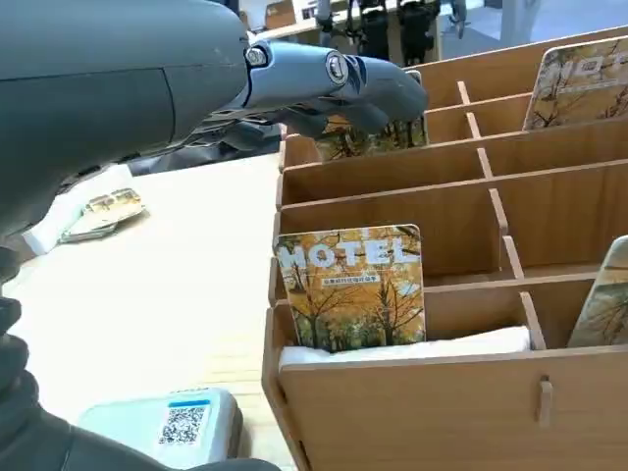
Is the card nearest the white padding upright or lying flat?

Upright, leaning back slightly

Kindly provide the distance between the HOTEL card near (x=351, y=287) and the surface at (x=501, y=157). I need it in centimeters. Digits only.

10.2

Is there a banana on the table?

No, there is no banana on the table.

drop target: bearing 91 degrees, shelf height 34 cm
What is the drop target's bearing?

The drop target's bearing is 91 degrees.

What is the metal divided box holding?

The box looks wooden, and it holds printed cards

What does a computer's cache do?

It keeps frequently used data close at hand so it can be accessed faster.

